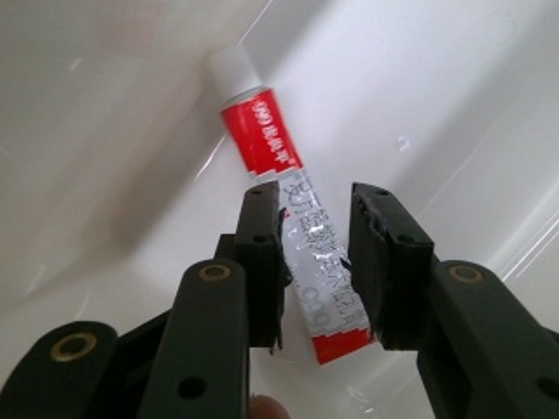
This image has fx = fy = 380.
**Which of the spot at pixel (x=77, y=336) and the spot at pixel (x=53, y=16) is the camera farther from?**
The spot at pixel (x=53, y=16) is the farther one.

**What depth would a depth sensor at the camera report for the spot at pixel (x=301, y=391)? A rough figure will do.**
Approximately 175mm.

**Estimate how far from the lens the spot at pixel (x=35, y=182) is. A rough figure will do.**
It's roughly 154mm from the lens.

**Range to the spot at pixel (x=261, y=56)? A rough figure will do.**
About 146mm.

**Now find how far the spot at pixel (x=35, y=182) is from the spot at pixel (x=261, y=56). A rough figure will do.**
105mm or so.

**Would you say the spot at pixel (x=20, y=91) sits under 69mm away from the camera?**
no

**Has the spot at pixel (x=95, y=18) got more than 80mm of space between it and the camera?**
yes

